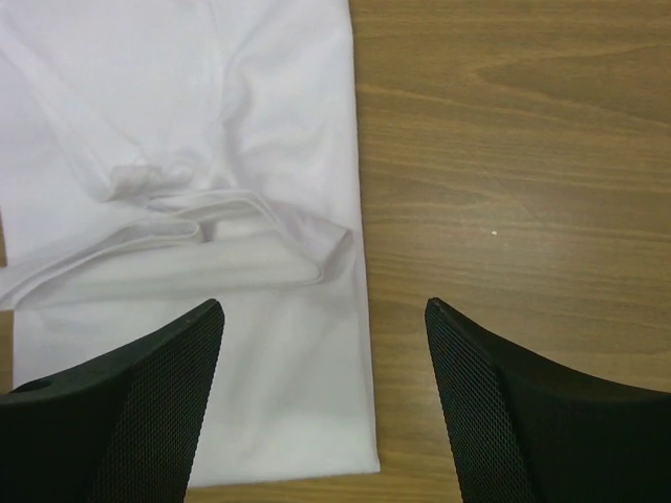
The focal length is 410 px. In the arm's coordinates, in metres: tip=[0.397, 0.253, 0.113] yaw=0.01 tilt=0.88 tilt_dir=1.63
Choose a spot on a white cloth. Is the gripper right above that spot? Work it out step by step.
White cloth: pixel (178, 138)
Spot straight below the gripper: (338, 287)
Gap right in the picture ≈ -0.095 m
Gap up in the picture ≈ 0.092 m
Picture right, in the arm's axes = (cos(yaw), sin(yaw)) = (cos(0.01), sin(0.01)) = (1.000, 0.010)
Picture up, in the arm's axes = (-sin(yaw), cos(yaw)) = (-0.010, 1.000)
Move = gap right · picture right + gap up · picture up = -0.095 · (1.000, 0.010) + 0.092 · (-0.010, 1.000) = (-0.096, 0.091) m
Goal = tip + move = (0.397, 0.253) + (-0.096, 0.091) = (0.301, 0.344) m
Length of the move = √((-0.096)² + 0.091²) = 0.132 m
Lined up (within 0.02 m)? 0.132 ≥ 0.02, so no
